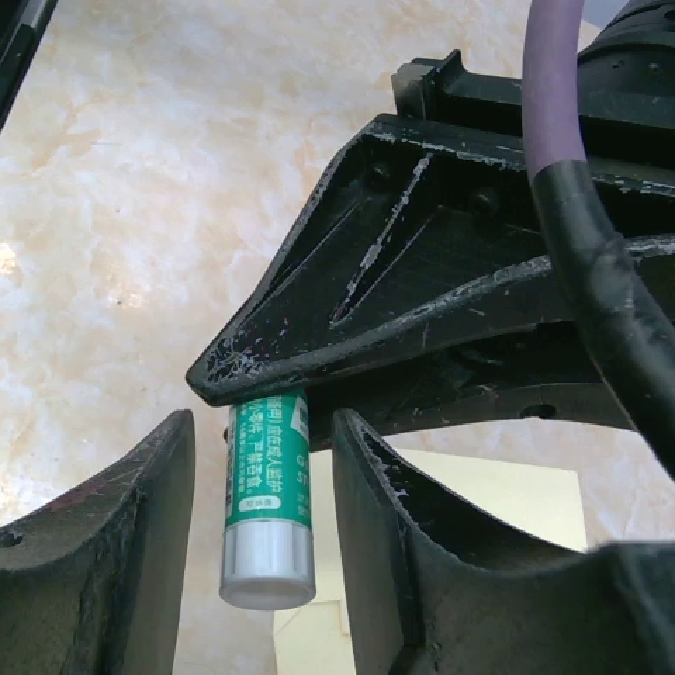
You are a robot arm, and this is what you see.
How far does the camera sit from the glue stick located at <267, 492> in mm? 126 mm
